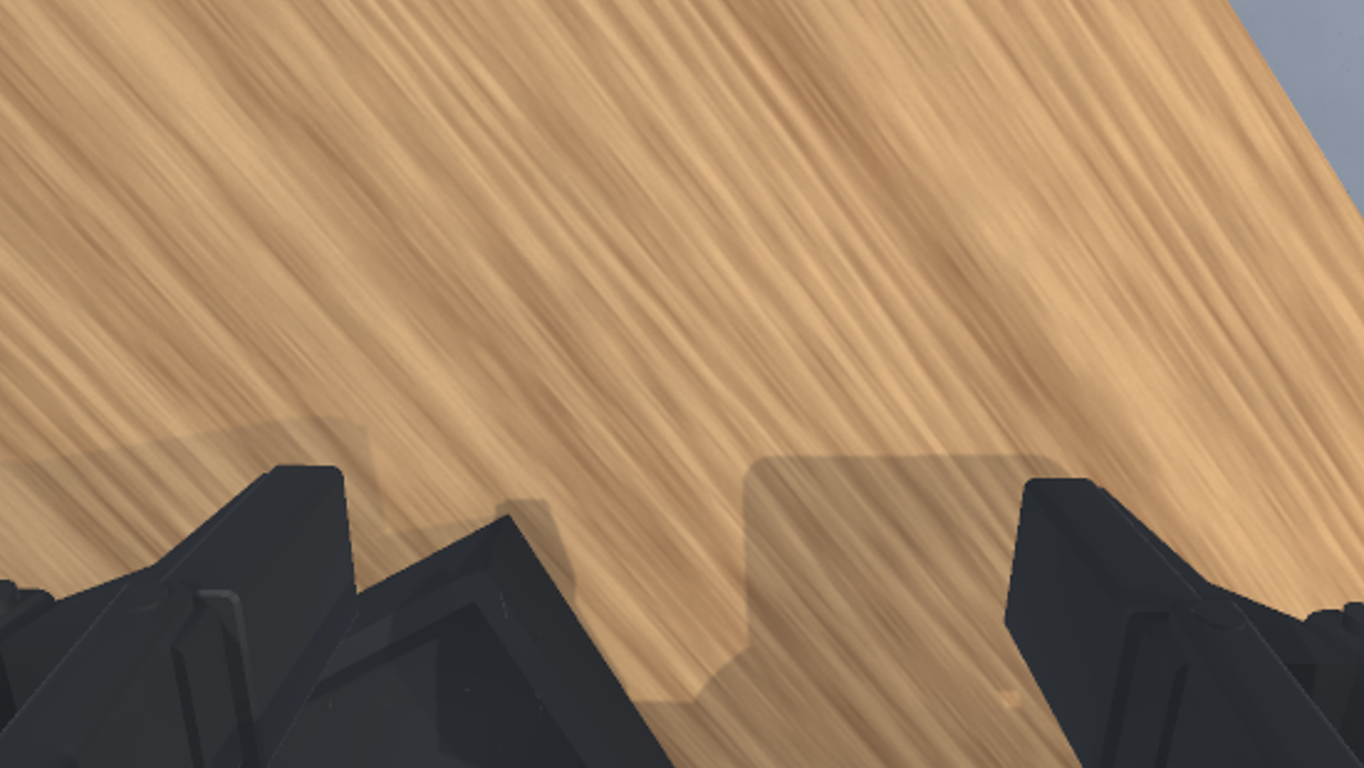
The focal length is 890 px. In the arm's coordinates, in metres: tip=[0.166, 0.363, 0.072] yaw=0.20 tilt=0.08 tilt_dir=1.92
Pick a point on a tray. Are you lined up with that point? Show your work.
Tray: pixel (444, 761)
Spot straight below the gripper: (689, 389)
Gap right in the picture ≈ -0.058 m
Gap up in the picture ≈ -0.094 m
Picture right, in the arm's axes = (cos(yaw), sin(yaw)) = (cos(0.20), sin(0.20)) = (0.980, 0.199)
Picture up, in the arm's axes = (-sin(yaw), cos(yaw)) = (-0.199, 0.980)
Move = gap right × picture right + gap up × picture up = -0.058 × (0.980, 0.199) + (-0.094) × (-0.199, 0.980) = (-0.038, -0.104) m
Target = tip + move = (0.166, 0.363) + (-0.038, -0.104) = (0.128, 0.259) m
Length of the move = √((-0.038)² + (-0.104)²) = 0.111 m
Lined up (within 0.02 m)? 0.111 ≥ 0.02, so no
